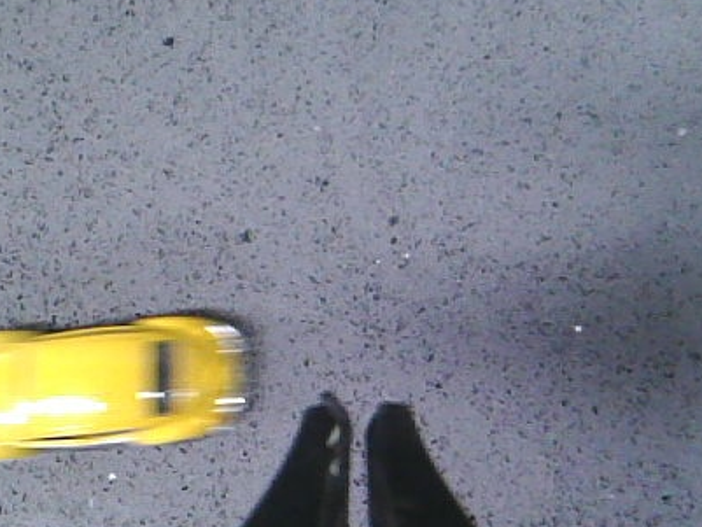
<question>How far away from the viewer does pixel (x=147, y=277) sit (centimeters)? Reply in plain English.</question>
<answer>Pixel (x=147, y=277) is at a depth of 34.7 cm.</answer>
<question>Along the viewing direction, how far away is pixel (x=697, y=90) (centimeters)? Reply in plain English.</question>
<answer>Pixel (x=697, y=90) sits 34.7 cm from the camera.</answer>
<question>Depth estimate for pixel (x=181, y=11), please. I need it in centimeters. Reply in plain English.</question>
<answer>Seen from the camera, pixel (x=181, y=11) lies at a depth of 36.6 cm.</answer>
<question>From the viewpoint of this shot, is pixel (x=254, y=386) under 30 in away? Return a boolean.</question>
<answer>True</answer>
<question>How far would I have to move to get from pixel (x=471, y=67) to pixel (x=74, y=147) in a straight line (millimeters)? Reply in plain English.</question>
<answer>As the crow flies, pixel (x=471, y=67) to pixel (x=74, y=147) is 169 mm.</answer>
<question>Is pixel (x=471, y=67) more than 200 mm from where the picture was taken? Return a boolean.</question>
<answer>True</answer>
